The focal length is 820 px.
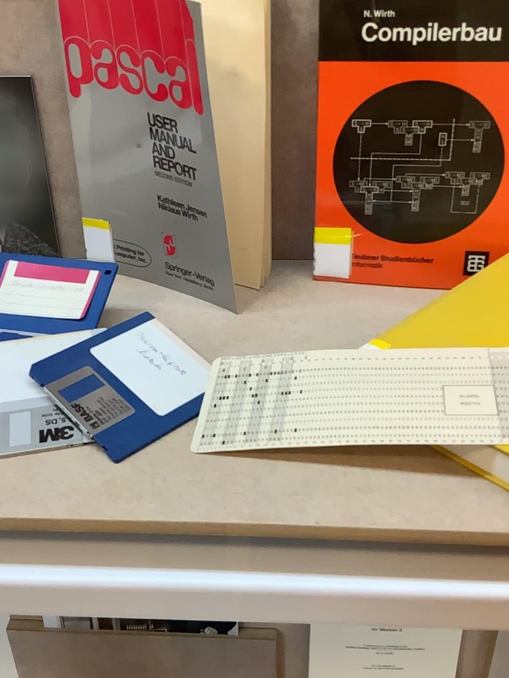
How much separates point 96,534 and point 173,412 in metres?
0.09

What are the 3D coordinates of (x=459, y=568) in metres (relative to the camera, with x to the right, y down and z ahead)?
(0.11, 0.12, 0.43)

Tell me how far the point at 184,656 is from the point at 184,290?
57 centimetres

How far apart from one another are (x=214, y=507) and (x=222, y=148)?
0.81 ft

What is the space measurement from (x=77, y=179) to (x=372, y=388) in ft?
0.97

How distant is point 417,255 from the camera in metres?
0.61

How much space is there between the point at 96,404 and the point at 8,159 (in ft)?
0.82

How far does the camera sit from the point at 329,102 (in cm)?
58

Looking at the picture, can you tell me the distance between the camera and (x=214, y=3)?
20.2 inches

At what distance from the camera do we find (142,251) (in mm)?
614

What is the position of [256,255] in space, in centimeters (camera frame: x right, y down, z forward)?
(0, -6, 62)

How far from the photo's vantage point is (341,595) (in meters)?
0.43

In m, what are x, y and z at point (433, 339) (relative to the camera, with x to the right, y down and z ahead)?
(0.11, 0.00, 0.50)

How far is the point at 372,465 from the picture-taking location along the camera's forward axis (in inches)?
17.7

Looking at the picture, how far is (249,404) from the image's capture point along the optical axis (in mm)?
479

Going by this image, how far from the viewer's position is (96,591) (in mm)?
454

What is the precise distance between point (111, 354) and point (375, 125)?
251 millimetres

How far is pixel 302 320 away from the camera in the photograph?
0.58 meters
